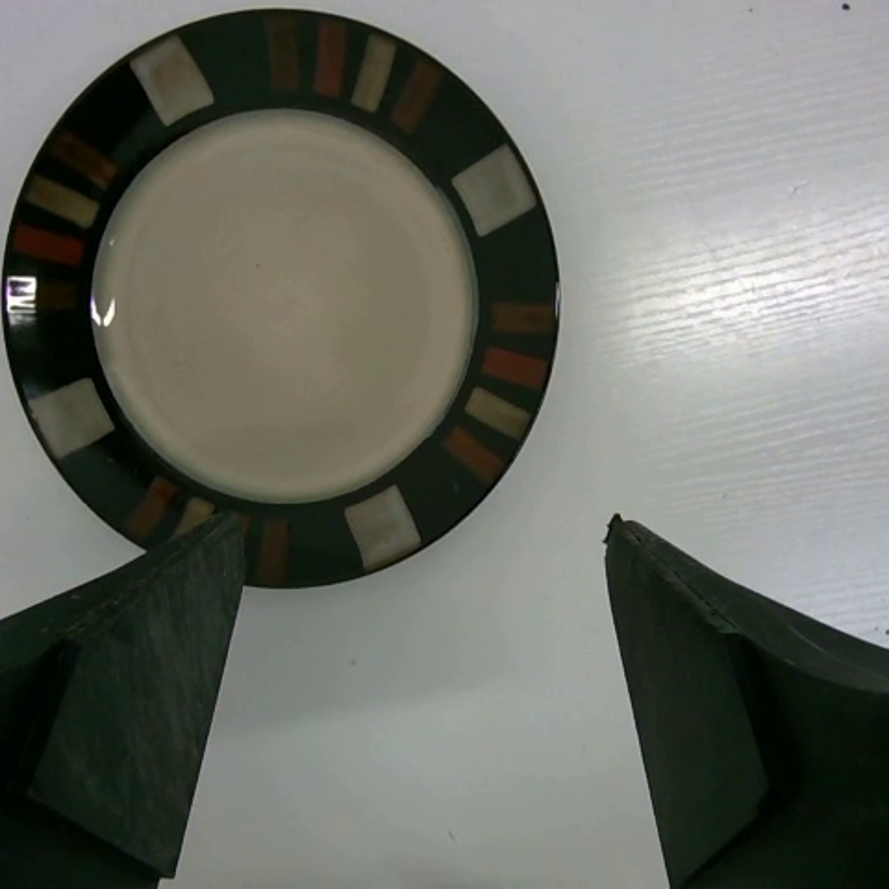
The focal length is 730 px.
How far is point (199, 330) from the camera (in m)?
0.31
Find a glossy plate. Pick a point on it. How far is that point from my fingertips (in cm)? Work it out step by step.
Where the fingertips would meet: at (424, 535), depth ≈ 14.9 cm
Glossy plate: at (278, 276), depth ≈ 30.5 cm
Forward = object depth - fingertip depth = 30.5 - 14.9 = 15.6 cm
Right of the fingertips ≈ -6.8 cm
Down from the fingertips ≈ -8.9 cm
Total distance = √(forward² + right² + down²) = √(15.6² + (-6.8)² + (-8.9)²) = 19.2 cm
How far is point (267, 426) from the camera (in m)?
0.31
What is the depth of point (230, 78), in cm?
28.7
